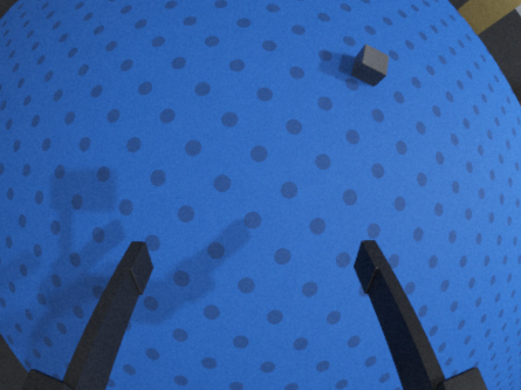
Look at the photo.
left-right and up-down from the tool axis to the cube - 11.0 cm to the right, 9.7 cm up
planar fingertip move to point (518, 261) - 42.3 cm to the right, 11.3 cm down
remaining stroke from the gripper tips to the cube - 14.5 cm
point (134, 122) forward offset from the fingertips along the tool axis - 13.3 cm
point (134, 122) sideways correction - 11.2 cm to the left
